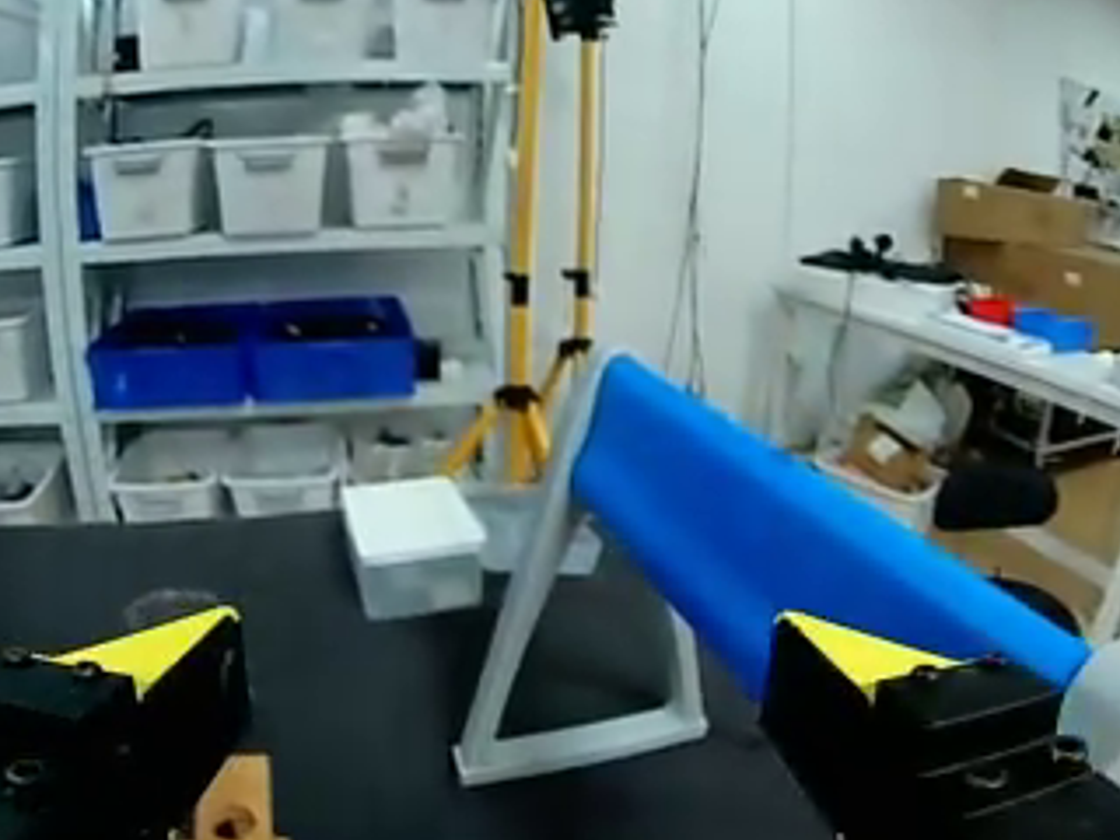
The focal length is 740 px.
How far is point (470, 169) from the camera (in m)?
2.232
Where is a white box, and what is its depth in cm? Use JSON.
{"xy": [414, 533], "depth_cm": 58.9}
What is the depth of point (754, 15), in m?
2.483
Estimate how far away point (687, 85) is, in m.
2.463
